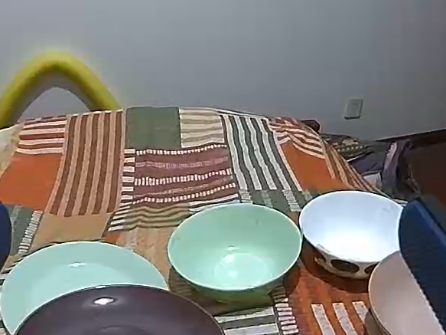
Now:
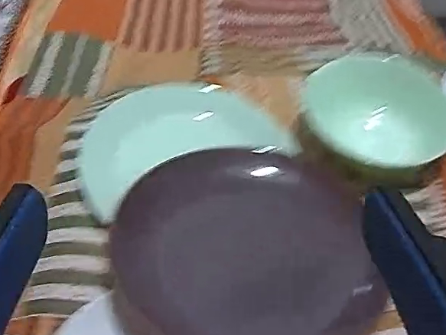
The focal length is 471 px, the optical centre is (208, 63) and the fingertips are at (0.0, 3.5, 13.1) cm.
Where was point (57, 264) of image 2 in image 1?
out of view
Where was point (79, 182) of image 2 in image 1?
[0, 315]
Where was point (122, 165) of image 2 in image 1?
[31, 302]
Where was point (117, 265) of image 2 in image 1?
out of view
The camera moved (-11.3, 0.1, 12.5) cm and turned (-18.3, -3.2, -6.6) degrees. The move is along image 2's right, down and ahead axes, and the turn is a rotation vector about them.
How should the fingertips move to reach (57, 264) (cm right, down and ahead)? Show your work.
Same point in image 1: out of view, so can't triangulate
Estimated depth ≈ 30.3 cm
Right of the camera ≈ -10.8 cm
Down from the camera ≈ 14.3 cm
From the fingertips = (right, down, depth) − fingertips = (-10.8, 14.3, 30.3) − (0.0, 3.5, 13.1) = (-10.8, 10.8, 17.2) cm
Between the fingers? no
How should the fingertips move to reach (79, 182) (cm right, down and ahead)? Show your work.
Same point in image 1: (0, 315)
Lens distortion: too large to triangulate
Estimated depth ≈ 36.3 cm
Right of the camera ≈ -10.4 cm
Down from the camera ≈ 9.6 cm
From the fingertips = (right, down, depth) − fingertips = (-10.4, 9.6, 36.3) − (0.0, 3.5, 13.1) = (-10.4, 6.1, 23.2) cm
Between the fingers? no
